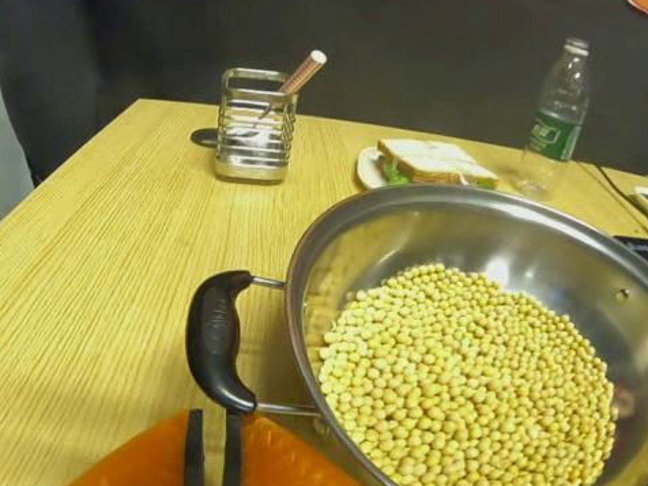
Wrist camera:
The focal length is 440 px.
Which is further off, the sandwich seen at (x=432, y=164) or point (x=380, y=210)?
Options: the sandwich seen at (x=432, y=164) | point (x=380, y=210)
the sandwich seen at (x=432, y=164)

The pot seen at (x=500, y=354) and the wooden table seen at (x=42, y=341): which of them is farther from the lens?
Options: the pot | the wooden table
the pot

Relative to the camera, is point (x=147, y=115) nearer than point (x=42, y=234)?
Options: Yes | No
No

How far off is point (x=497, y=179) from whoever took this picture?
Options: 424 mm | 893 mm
424 mm

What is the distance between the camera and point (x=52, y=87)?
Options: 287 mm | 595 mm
595 mm

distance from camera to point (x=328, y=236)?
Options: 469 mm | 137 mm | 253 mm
253 mm

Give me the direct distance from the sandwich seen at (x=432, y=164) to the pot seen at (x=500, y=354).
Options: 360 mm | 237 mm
237 mm

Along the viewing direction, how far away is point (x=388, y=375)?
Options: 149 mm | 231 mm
231 mm

